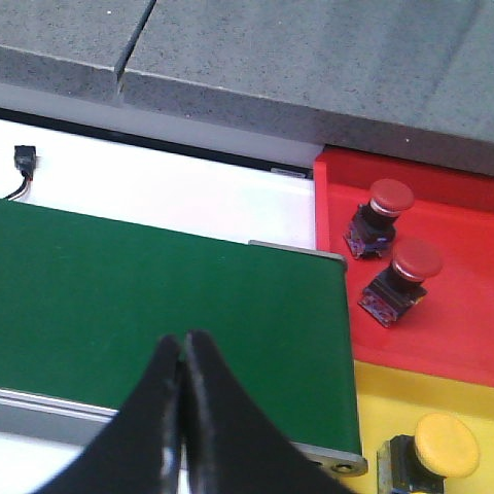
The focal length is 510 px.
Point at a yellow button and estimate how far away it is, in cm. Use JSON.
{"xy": [446, 445], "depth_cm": 29.8}
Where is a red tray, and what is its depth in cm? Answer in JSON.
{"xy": [457, 334], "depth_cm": 43.7}
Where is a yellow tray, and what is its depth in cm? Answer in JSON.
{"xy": [395, 396], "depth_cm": 39.0}
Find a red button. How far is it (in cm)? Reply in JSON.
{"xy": [391, 195], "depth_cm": 43.5}
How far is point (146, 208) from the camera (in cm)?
50.3
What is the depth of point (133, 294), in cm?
35.4
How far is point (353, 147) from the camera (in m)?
0.509
